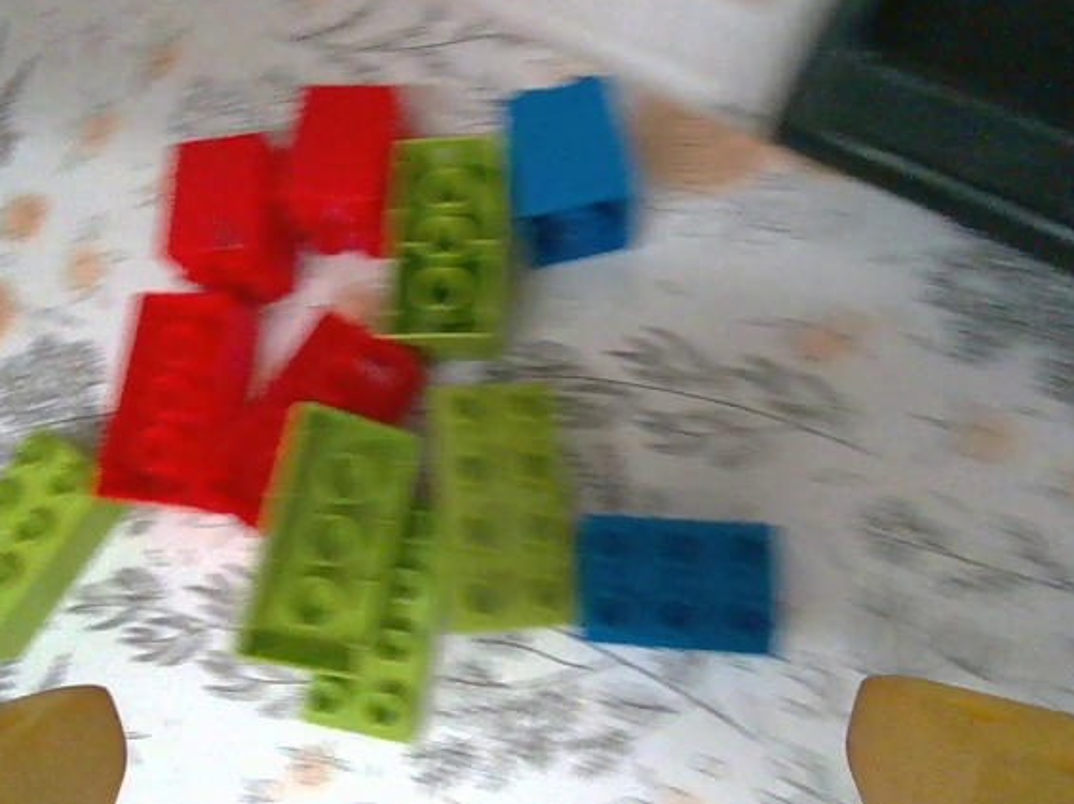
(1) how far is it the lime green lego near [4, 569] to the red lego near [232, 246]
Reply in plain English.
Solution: The real-world distance between the lime green lego near [4, 569] and the red lego near [232, 246] is approximately 11.3 cm.
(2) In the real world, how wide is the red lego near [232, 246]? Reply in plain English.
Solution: The red lego near [232, 246] is roughly 3.3 cm across.
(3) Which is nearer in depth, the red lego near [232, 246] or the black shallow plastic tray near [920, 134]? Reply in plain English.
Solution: In the comparison between the red lego near [232, 246] and the black shallow plastic tray near [920, 134], the closer to the camera is the black shallow plastic tray.
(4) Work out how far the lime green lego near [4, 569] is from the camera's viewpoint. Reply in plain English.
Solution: Along the camera's viewing axis, the lime green lego near [4, 569] is 20.9 cm out.
